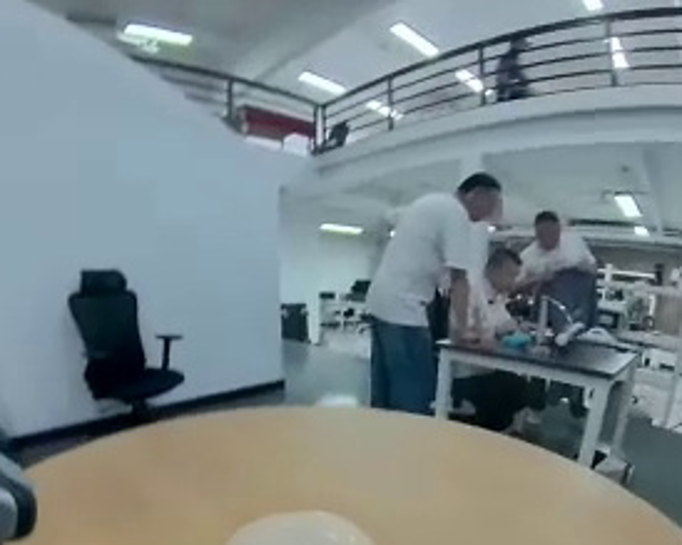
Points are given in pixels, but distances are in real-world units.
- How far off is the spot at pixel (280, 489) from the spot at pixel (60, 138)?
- 7.2 feet
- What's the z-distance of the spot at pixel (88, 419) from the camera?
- 5.7 feet
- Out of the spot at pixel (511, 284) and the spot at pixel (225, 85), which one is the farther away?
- the spot at pixel (225, 85)
